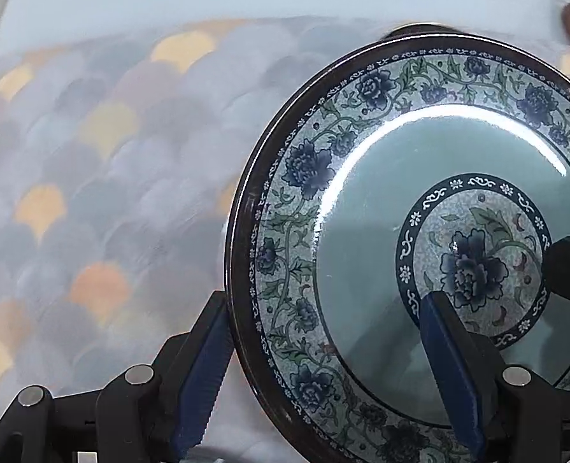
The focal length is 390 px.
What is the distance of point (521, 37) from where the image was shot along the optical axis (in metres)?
0.305

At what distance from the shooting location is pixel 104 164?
11.74 inches

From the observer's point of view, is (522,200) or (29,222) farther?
(29,222)

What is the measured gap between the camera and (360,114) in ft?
0.414

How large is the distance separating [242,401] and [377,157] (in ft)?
0.724

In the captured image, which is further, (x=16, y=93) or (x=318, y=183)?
(x=16, y=93)

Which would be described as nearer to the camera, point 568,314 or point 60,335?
point 568,314

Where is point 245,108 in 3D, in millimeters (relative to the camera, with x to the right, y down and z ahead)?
(-33, -97, 299)

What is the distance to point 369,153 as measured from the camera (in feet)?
0.424

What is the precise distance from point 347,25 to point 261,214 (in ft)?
0.855

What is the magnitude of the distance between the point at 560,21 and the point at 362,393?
1.470ft

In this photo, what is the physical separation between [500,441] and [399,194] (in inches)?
3.51

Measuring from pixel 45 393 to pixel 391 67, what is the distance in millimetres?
141

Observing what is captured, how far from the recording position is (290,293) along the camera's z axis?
0.124 m

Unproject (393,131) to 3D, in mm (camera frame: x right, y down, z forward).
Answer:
(37, -34, 128)

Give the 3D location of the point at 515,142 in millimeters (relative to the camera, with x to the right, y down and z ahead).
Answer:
(87, -33, 128)

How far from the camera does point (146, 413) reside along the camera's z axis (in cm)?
7.0

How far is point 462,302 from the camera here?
129mm

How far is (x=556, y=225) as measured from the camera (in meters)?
0.128

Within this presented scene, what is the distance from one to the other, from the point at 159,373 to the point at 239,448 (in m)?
0.226

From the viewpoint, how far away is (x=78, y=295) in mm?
286
